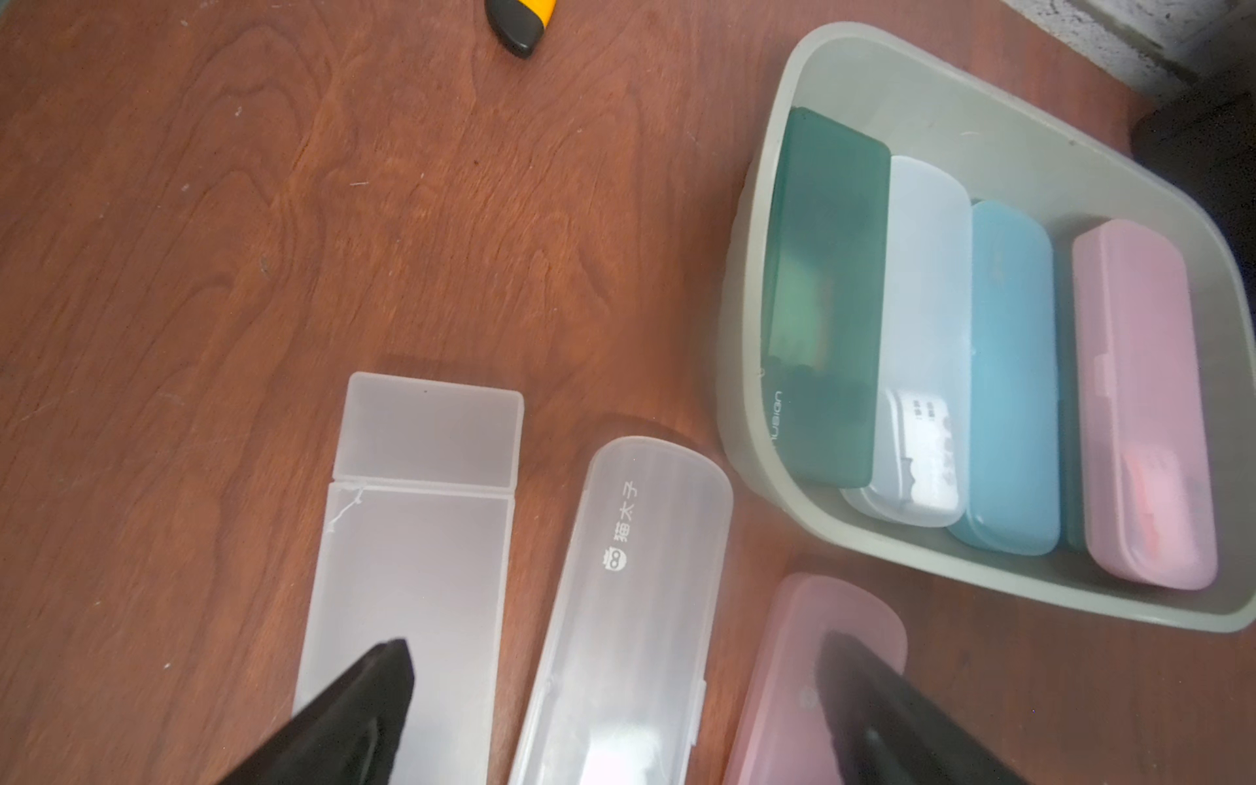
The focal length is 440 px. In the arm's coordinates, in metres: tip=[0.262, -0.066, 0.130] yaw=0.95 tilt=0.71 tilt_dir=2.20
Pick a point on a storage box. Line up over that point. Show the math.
Storage box: at (1027, 161)
Going straight down, the gripper lands at: (554, 566)
Error right in the picture ≈ 0.288 m
Error up in the picture ≈ 0.223 m
Picture right, in the arm's axes = (cos(yaw), sin(yaw)) = (cos(0.95), sin(0.95)) = (0.582, 0.813)
Picture up, in the arm's axes = (-sin(yaw), cos(yaw)) = (-0.813, 0.582)
Move = error right × picture right + error up × picture up = 0.288 × (0.582, 0.813) + 0.223 × (-0.813, 0.582) = (-0.014, 0.364) m
Goal = tip + move = (0.262, -0.066) + (-0.014, 0.364) = (0.248, 0.298) m
Length of the move = √((-0.014)² + 0.364²) = 0.364 m
Lined up already (within 0.02 m)? 0.364 ≥ 0.02, so no
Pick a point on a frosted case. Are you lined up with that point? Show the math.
Frosted case: at (612, 715)
Going straight down, the gripper lands at: (554, 566)
Error right in the picture ≈ 0.026 m
Error up in the picture ≈ -0.059 m
Picture right, in the arm's axes = (cos(yaw), sin(yaw)) = (cos(0.95), sin(0.95)) = (0.582, 0.813)
Picture up, in the arm's axes = (-sin(yaw), cos(yaw)) = (-0.813, 0.582)
Move = error right × picture right + error up × picture up = 0.026 × (0.582, 0.813) + (-0.059) × (-0.813, 0.582) = (0.063, -0.013) m
Goal = tip + move = (0.262, -0.066) + (0.063, -0.013) = (0.325, -0.079) m
Length of the move = √(0.063² + (-0.013)²) = 0.064 m
Lined up (within 0.02 m)? 0.064 ≥ 0.02, so no
